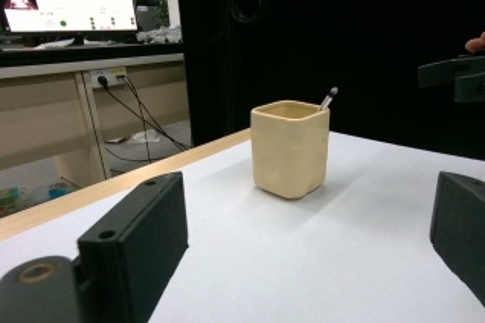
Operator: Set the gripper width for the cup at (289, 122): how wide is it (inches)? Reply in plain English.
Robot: Looks like 3.8 inches.
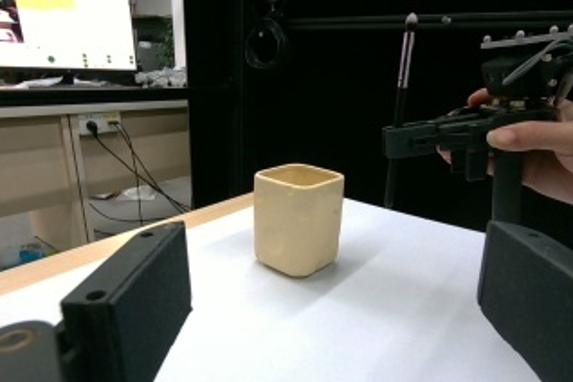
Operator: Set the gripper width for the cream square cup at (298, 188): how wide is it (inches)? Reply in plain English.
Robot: Looks like 3.8 inches.
